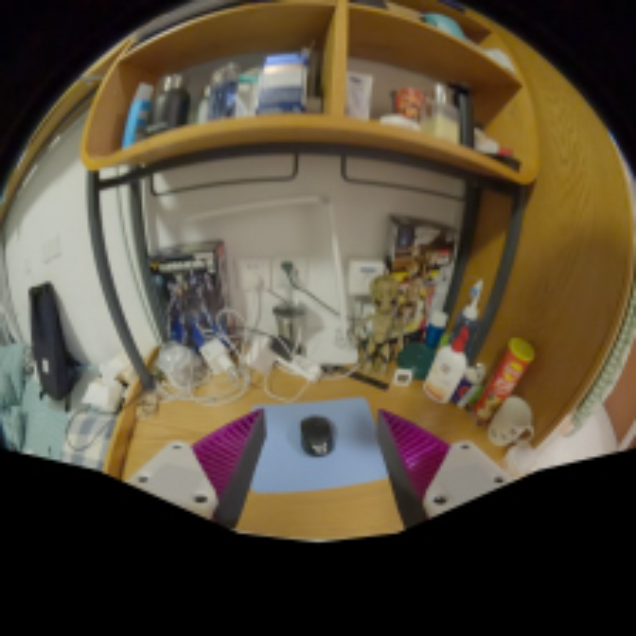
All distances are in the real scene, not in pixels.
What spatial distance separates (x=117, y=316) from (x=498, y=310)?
1.001 metres

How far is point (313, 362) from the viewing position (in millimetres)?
678

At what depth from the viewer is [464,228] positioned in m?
0.642

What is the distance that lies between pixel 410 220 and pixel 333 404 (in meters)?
0.541

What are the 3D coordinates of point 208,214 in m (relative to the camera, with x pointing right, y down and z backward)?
(-0.264, -0.248, -0.520)

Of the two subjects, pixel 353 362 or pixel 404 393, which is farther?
pixel 353 362

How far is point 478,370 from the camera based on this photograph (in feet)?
2.110

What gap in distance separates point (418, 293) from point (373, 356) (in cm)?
23.4

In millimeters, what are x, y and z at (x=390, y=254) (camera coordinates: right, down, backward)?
(198, -174, -652)

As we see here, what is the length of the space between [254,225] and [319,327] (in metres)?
0.396

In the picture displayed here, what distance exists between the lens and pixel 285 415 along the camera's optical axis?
57.4cm

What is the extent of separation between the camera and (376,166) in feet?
1.848

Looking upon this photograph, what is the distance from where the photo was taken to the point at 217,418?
55.0 cm

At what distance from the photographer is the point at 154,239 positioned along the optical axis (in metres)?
0.603

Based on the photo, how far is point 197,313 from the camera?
65.9 cm

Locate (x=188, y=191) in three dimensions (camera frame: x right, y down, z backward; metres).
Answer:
(-0.357, -0.346, -0.551)

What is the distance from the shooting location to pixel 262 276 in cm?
71.8

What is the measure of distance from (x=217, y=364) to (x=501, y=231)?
893mm

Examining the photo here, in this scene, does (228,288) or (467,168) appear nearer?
(467,168)

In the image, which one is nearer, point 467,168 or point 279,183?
point 467,168

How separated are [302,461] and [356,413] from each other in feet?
0.614
